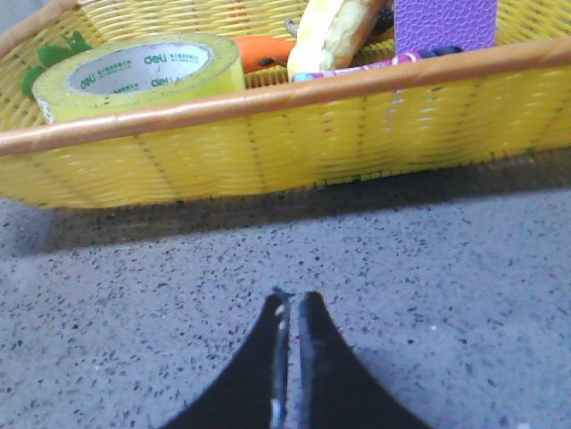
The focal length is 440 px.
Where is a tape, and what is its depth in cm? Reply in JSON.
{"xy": [144, 73], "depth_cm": 28.9}
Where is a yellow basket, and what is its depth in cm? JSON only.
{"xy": [268, 134], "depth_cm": 17.7}
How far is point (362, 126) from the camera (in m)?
0.18
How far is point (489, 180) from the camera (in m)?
0.22
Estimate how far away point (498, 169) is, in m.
0.23
